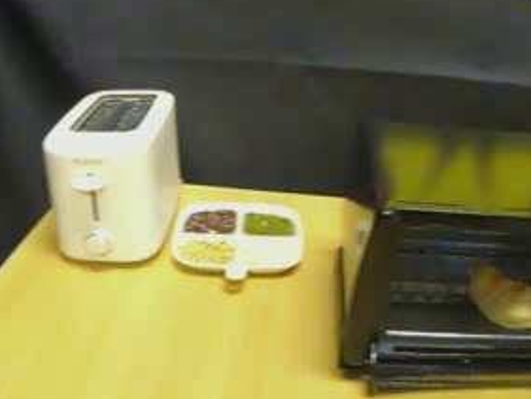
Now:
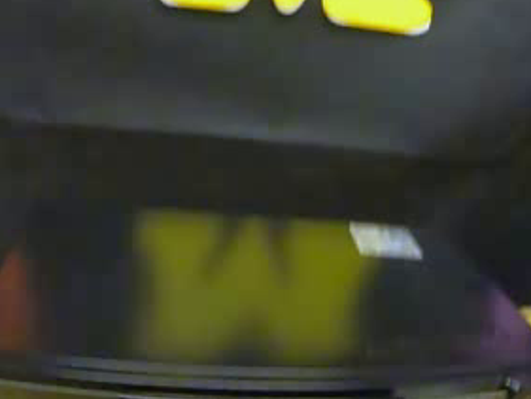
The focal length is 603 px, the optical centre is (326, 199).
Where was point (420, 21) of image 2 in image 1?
out of view
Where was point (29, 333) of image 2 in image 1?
[423, 193]
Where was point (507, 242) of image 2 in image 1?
out of view
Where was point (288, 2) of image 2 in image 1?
out of view
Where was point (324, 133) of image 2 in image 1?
[527, 78]
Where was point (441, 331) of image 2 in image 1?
out of view
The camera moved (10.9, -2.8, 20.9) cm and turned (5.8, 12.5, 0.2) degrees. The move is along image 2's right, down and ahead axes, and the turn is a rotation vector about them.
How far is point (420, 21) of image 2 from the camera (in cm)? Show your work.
In image 1: out of view, so can't triangulate
Depth ≈ 70.9 cm
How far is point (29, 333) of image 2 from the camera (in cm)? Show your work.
In image 1: (423, 193)
Lens distortion: too large to triangulate
Depth ≈ 24.6 cm
